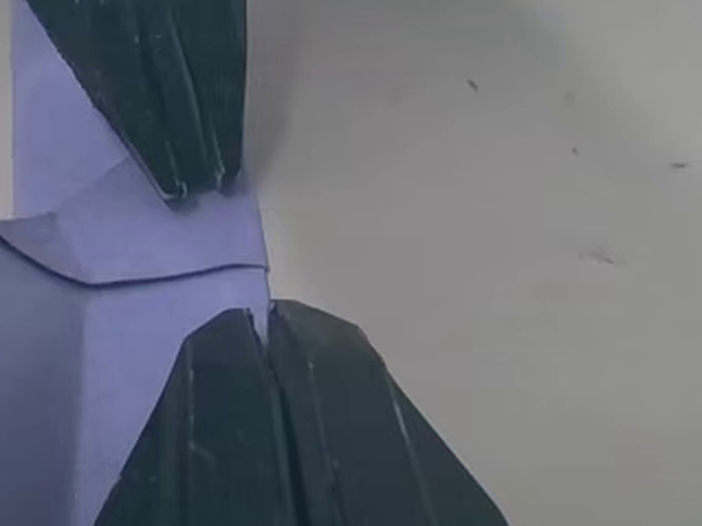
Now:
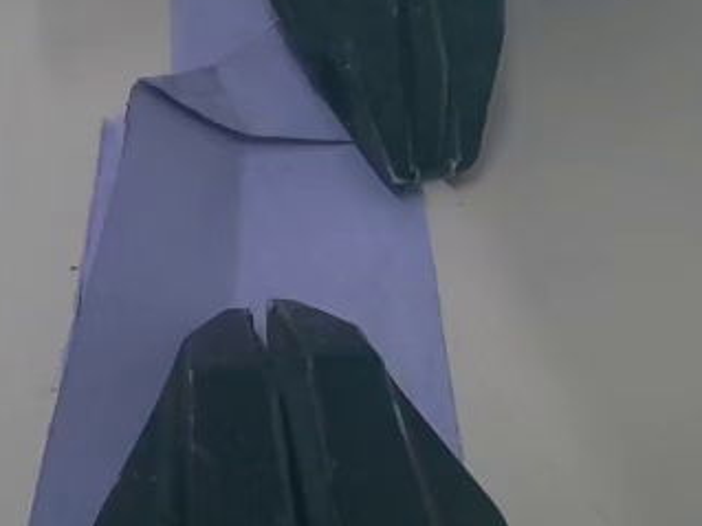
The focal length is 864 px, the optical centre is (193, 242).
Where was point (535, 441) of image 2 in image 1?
out of view
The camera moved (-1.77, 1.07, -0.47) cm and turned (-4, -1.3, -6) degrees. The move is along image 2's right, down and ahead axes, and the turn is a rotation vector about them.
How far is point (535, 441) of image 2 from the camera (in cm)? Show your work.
Same point in image 1: out of view, so can't triangulate
Estimated depth ≈ 9.2 cm
